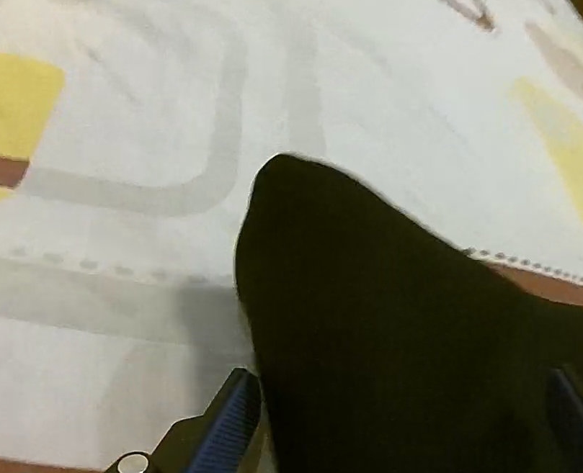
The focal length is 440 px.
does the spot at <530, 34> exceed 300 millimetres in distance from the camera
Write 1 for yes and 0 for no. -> 1
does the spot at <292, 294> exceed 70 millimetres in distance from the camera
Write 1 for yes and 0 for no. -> 1
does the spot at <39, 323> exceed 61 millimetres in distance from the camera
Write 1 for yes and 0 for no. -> 1
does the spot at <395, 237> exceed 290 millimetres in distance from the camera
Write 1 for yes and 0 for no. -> 0
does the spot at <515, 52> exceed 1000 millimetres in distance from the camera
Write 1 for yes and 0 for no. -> 0
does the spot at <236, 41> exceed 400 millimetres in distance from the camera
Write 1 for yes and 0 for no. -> 0
